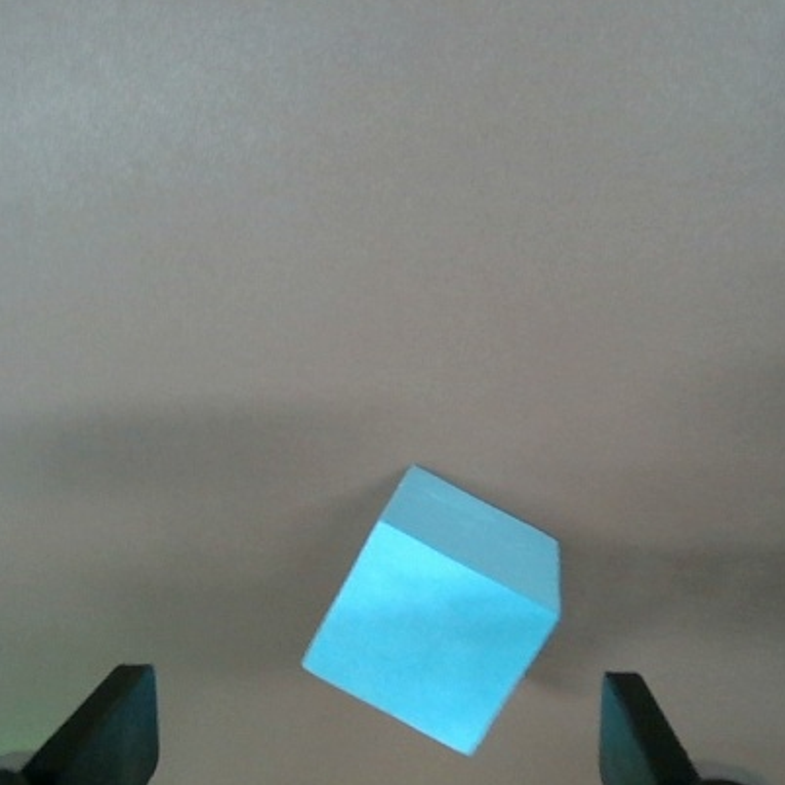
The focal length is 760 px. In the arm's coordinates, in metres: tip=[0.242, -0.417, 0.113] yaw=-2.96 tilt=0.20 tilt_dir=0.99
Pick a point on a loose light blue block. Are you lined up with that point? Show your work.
Loose light blue block: pixel (434, 612)
Spot straight below the gripper: (423, 579)
Gap right in the image ≈ 0.003 m
Gap up in the image ≈ -0.011 m
Image right, in the arm's axes = (cos(yaw), sin(yaw)) = (cos(-2.96), sin(-2.96)) = (-0.984, -0.181)
Image up, in the arm's axes = (-sin(yaw), cos(yaw)) = (0.181, -0.984)
Move = gap right * image right + gap up * image up = 0.003 * (-0.984, -0.181) + (-0.011) * (0.181, -0.984) = (-0.005, 0.010) m
Goal = tip + move = (0.242, -0.417) + (-0.005, 0.010) = (0.237, -0.407) m
Distance to move = sqrt((-0.005)^2 + 0.010^2) = 0.011 m
Lined up (within 0.02 m)? 0.011 < 0.02, so yes
